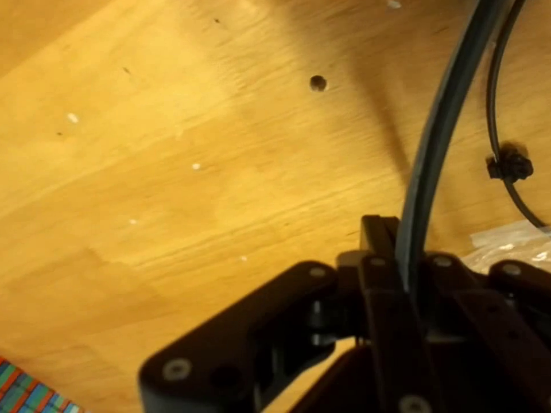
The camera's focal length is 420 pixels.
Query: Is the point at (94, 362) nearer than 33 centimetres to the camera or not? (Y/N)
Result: N
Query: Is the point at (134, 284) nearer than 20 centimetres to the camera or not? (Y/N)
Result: N
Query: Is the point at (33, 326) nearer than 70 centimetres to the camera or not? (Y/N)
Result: Y
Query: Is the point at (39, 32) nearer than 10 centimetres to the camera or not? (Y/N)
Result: N
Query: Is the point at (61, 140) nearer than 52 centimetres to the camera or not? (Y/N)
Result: Y
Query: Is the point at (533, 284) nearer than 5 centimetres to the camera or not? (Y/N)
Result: N
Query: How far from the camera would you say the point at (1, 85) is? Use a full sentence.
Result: The range from the camera to the point at (1, 85) is 27.7 centimetres.
